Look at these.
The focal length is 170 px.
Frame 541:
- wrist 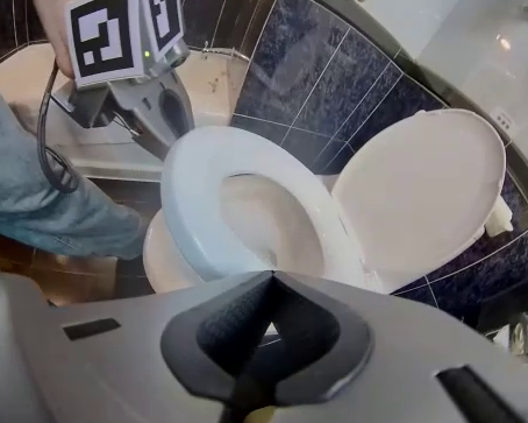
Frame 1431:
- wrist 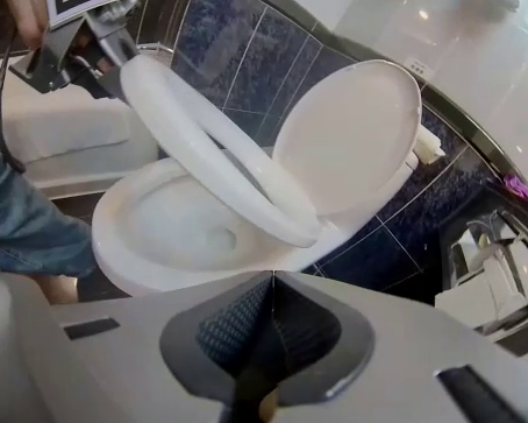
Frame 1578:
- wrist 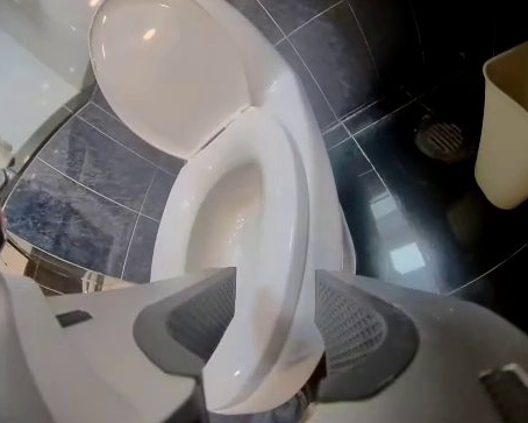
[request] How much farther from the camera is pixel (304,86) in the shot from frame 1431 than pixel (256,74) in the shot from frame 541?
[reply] 250 mm
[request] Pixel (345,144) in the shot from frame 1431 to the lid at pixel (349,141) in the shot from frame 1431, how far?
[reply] 14 mm
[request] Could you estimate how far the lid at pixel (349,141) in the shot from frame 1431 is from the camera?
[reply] 399 mm
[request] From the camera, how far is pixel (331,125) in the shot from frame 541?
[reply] 652 mm
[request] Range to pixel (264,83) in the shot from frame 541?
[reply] 452 mm
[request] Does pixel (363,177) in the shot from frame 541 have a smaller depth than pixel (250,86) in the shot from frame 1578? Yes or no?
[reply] no
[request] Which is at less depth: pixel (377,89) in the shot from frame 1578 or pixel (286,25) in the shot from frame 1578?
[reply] pixel (286,25) in the shot from frame 1578
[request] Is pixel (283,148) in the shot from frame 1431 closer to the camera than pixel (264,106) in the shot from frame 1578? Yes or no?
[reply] no
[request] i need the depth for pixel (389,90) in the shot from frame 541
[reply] 511 mm
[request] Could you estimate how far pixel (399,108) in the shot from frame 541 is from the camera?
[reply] 500 mm
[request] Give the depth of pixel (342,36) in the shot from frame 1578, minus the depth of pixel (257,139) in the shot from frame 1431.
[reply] -519 mm
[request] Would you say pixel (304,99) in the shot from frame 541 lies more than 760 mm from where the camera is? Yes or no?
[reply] no
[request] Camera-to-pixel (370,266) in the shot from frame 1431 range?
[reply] 665 mm
